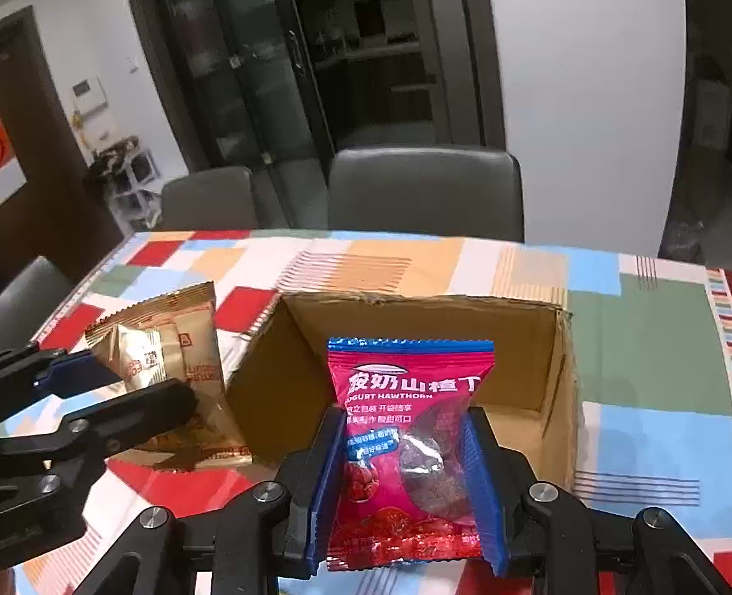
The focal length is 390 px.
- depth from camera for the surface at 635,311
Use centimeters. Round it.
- 40 centimeters.
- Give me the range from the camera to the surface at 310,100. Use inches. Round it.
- 57 inches.
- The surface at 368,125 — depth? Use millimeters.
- 3418 millimeters.
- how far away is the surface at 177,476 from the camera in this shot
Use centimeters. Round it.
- 39 centimeters.
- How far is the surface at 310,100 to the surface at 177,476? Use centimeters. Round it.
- 145 centimeters.
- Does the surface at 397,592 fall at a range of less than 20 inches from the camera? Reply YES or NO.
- YES.
